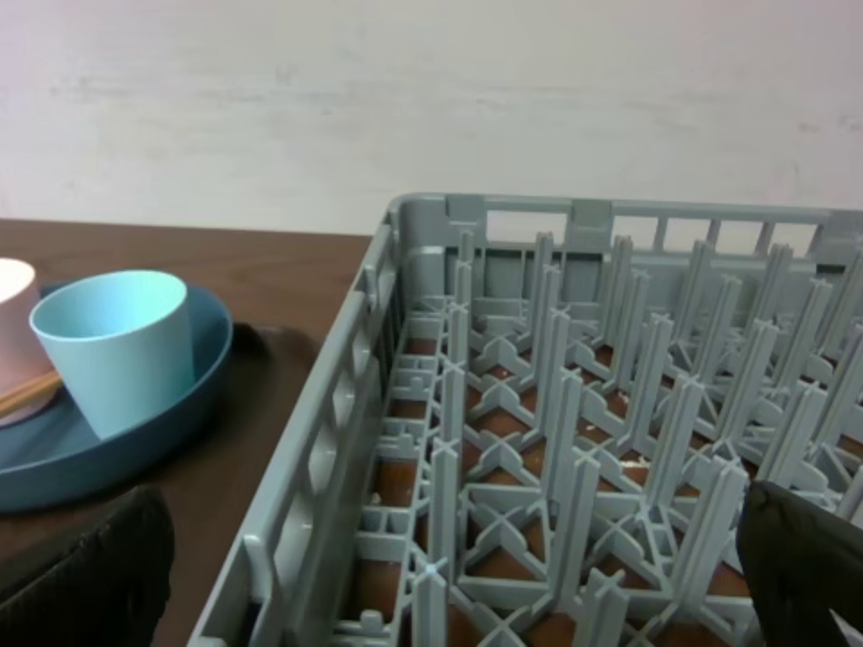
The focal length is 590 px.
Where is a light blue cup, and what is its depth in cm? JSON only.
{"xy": [130, 378], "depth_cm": 29.7}
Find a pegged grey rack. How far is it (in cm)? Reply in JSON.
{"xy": [565, 383], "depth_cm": 26.3}
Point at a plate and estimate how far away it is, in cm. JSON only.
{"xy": [62, 473], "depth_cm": 27.8}
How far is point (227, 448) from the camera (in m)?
0.34
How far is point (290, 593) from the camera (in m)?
0.19
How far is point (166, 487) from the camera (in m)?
0.32
